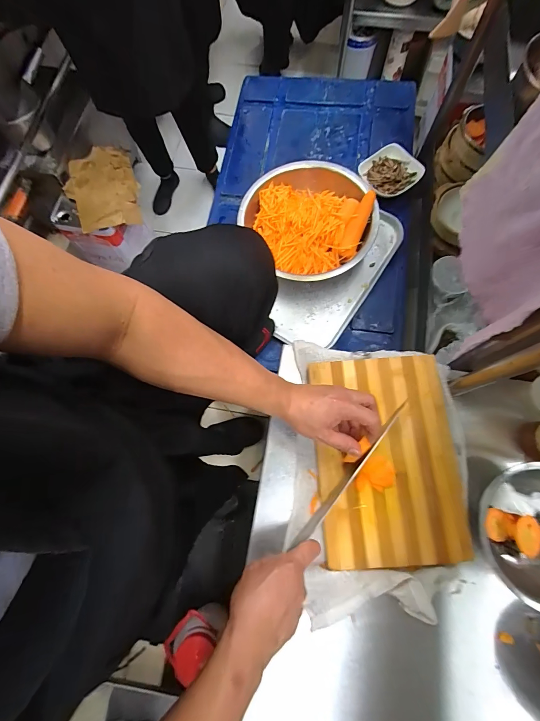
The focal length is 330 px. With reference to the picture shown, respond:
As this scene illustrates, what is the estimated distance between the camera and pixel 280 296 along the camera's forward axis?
0.88 metres

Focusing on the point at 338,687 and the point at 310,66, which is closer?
the point at 338,687

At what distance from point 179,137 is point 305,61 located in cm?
107.2

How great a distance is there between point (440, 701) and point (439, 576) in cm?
14.8

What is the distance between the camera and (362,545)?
0.46 metres

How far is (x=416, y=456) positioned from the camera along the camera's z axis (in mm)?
484

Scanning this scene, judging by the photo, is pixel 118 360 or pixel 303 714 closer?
pixel 118 360

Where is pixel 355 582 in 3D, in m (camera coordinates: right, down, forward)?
(0.118, 0.307, 0.452)

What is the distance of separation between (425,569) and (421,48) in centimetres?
192.8

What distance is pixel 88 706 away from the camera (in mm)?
888

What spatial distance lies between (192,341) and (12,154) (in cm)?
139.0

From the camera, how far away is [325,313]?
86.4cm

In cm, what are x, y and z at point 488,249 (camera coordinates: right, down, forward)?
(31.6, -16.1, 47.3)

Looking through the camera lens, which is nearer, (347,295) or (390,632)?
(390,632)

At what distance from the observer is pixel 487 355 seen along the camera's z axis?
50.3 centimetres

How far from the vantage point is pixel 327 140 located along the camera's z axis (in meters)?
1.02

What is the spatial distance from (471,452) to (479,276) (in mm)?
274

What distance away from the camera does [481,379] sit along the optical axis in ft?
1.47

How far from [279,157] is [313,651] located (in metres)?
1.20

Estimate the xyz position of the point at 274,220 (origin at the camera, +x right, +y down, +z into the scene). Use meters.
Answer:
(0.013, -0.362, 0.845)

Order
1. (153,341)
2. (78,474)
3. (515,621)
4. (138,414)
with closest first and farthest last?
(78,474) < (153,341) < (138,414) < (515,621)

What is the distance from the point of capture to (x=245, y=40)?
2.09m

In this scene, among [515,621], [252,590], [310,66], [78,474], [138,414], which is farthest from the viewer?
[310,66]
